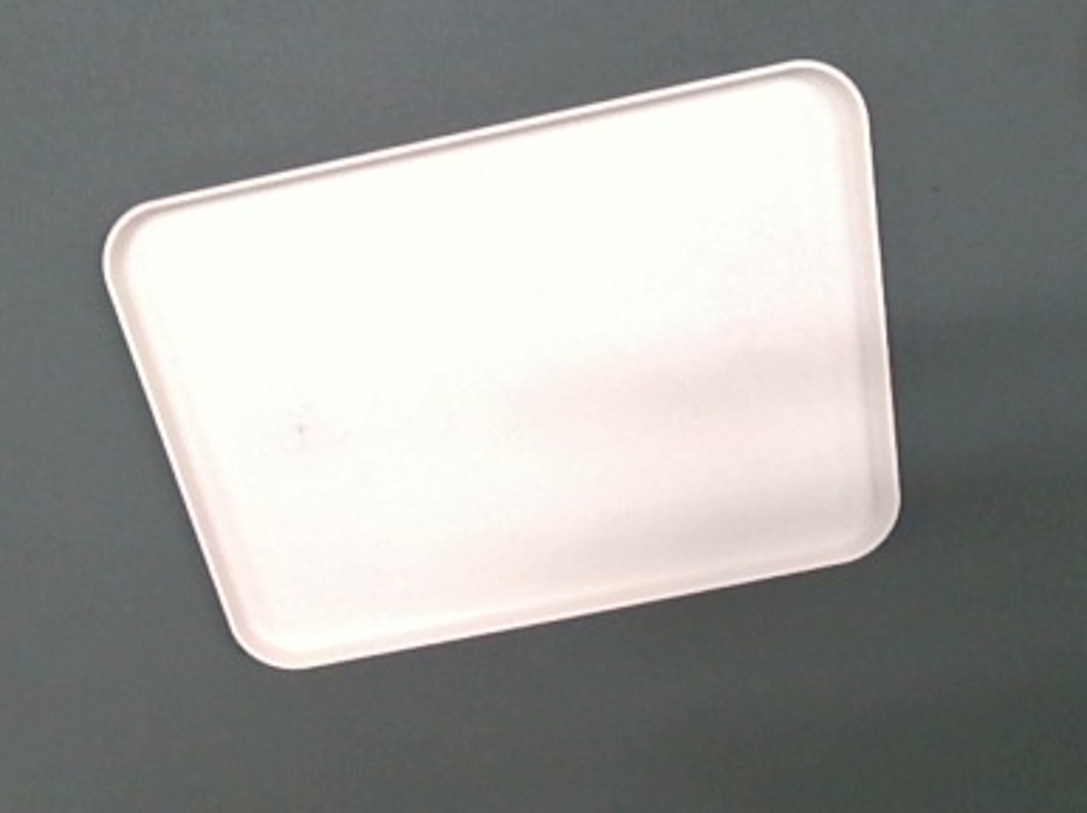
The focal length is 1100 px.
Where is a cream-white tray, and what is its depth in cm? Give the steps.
Position in the image: (509, 371)
Edge pixels: (167, 452), (882, 298)
Size in the image = sqrt((882 - 167)**2 + (452 - 298)**2) = 731 px
Real size ~ 37.5 cm
Depth = focal length * real size / size in the image = 1100 * 37.5 / 731 = 56.4 cm
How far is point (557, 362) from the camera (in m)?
0.564
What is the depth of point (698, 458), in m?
0.584
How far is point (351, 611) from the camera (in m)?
0.612
